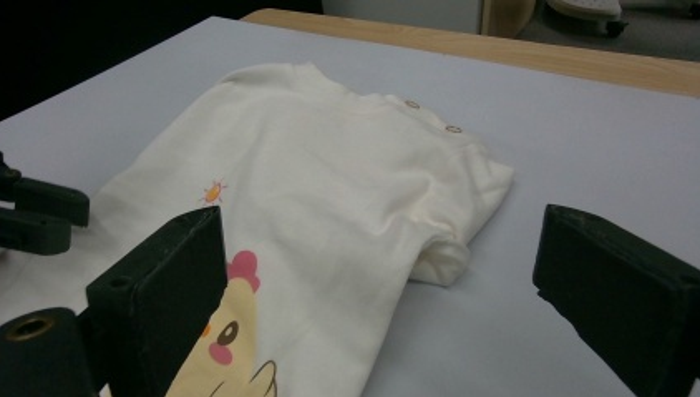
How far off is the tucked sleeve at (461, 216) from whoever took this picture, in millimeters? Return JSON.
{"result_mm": 209}
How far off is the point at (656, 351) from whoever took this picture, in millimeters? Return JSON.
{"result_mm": 63}
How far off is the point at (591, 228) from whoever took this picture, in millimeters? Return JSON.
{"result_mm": 79}
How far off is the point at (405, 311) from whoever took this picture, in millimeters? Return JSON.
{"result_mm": 183}
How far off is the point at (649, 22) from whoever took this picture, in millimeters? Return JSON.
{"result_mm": 1507}
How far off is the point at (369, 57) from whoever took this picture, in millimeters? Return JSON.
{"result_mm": 389}
